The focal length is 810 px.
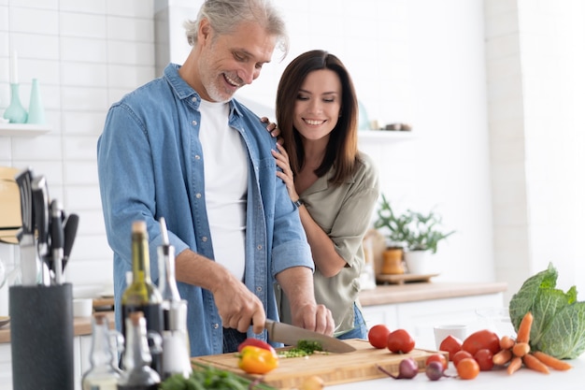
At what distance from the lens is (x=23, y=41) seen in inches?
137

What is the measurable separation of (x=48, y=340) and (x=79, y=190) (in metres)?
2.21

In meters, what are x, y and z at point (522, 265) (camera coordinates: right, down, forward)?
(1.31, 0.40, 4.64)

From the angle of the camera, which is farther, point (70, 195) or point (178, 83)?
point (70, 195)

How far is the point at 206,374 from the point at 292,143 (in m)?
1.36

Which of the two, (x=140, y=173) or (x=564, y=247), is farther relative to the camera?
(x=564, y=247)

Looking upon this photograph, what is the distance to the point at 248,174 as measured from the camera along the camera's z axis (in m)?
2.13

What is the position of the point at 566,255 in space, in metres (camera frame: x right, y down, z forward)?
(1.59, 0.35, 4.72)

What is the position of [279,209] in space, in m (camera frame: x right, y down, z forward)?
(-0.03, 0.04, 2.22)

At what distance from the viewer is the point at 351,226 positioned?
8.37 ft

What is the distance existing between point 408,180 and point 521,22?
3.62ft

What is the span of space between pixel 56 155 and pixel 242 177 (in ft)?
5.43

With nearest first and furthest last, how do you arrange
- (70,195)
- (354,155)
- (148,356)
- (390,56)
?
(148,356), (354,155), (70,195), (390,56)

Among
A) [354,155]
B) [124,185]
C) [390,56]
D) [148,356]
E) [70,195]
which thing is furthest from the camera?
[390,56]

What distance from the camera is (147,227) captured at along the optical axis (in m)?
1.82

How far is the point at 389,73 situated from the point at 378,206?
709 millimetres

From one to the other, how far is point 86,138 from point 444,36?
7.13ft

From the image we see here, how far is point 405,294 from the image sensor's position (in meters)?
3.72

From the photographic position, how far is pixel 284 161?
238cm

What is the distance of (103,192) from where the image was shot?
194 centimetres

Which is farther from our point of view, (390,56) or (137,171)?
(390,56)

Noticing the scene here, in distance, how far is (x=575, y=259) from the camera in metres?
4.72

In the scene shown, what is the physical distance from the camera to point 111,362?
1389mm
